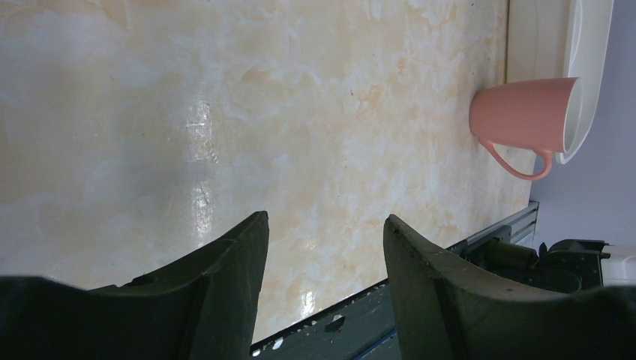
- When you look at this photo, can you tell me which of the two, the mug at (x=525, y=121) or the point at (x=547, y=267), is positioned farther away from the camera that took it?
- Probably the point at (x=547, y=267).
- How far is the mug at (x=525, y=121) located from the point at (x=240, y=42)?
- I get 321 millimeters.
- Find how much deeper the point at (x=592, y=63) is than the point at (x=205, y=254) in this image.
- Approximately 488 millimeters.
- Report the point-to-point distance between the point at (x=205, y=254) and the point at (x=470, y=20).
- 402 millimeters
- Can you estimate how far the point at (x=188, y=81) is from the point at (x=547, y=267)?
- About 492 millimeters.
